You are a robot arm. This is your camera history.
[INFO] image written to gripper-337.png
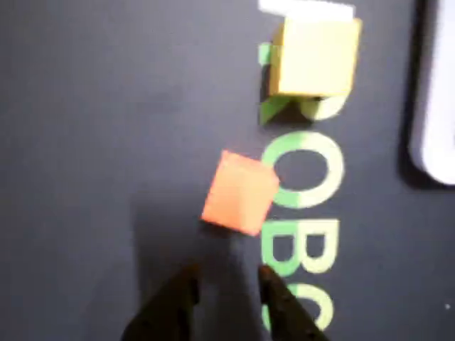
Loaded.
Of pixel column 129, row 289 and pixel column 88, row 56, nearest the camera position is pixel column 88, row 56.
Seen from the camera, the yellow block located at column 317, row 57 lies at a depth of 9.1cm.
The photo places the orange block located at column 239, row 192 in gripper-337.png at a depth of 10.2cm.
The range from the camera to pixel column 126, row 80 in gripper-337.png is 12.0cm.
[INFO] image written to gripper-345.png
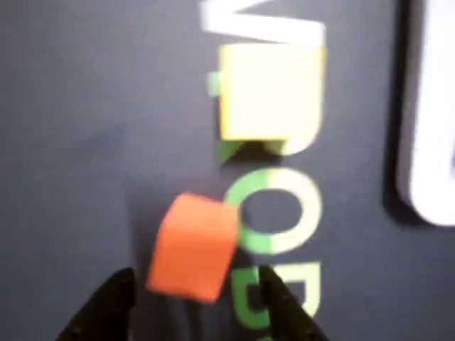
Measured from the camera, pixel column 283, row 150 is 10.8cm away.
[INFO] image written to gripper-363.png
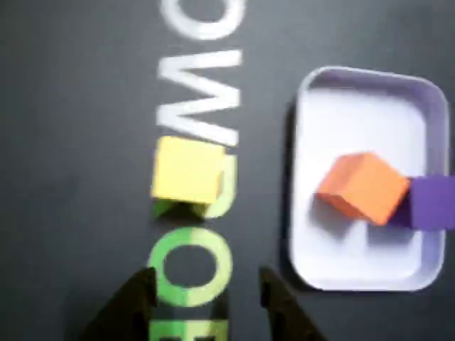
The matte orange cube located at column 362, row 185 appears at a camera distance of 12.0cm.
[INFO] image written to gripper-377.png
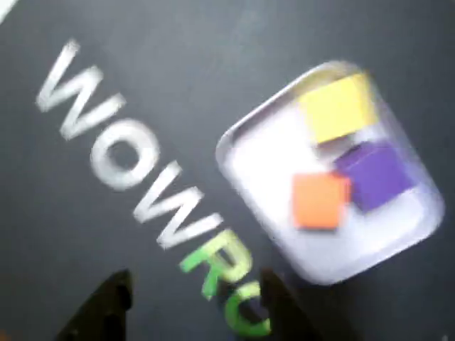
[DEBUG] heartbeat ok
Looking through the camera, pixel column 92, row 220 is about 18.8cm away.
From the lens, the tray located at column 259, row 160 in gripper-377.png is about 16.4cm away.
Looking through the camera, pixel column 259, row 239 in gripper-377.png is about 17.9cm away.
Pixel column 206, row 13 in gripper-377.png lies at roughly 15.5cm from the camera.
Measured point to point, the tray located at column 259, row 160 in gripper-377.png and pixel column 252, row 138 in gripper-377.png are 1.5cm apart.
